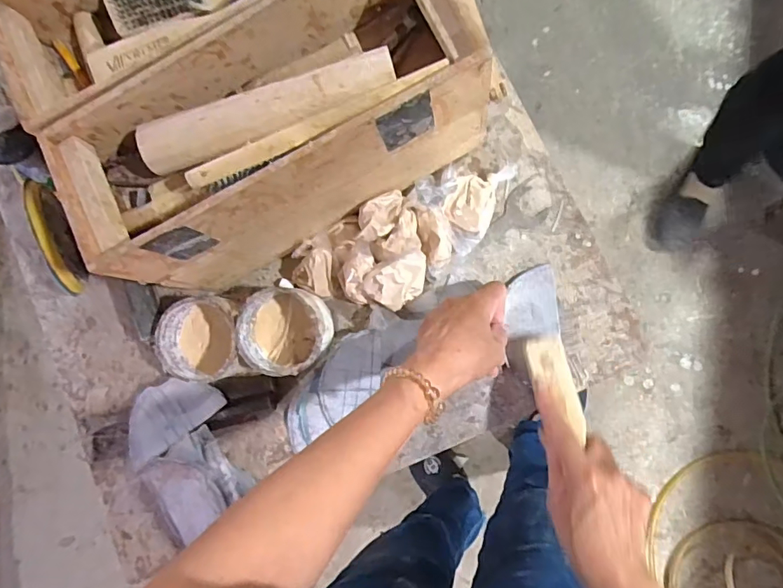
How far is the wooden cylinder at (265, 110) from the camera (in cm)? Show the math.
Edge pixels: (141, 153), (394, 72)
Actual span ≈ 20.1 cm
Apparent span = √((394 − 141)² + (153 − 72)²) = 266 px
Focal length ≈ 500 px
Depth = focal length × actual span / apparent span = 500 × 20.1 / 266 = 37.8 cm
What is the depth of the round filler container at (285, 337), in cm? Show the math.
Edge pixels: (236, 331), (334, 331)
Actual span ≈ 9.6 cm
Apparent span = 334 − 236 = 98 px
Depth = focal length × actual span / apparent span = 500 × 9.6 / 98 = 49.0 cm
